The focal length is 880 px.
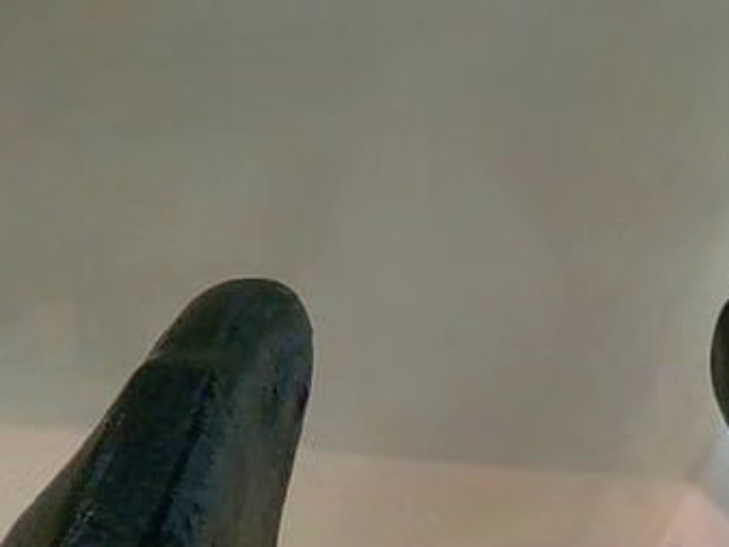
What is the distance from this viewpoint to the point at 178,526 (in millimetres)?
62

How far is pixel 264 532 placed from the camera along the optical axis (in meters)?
0.085

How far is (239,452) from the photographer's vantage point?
0.074 meters

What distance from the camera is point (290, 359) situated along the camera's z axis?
9.5 centimetres

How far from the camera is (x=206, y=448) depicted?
0.224 feet

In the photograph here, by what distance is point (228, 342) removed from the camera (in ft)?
0.274

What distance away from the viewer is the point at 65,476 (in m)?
0.068

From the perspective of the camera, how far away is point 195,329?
86 mm
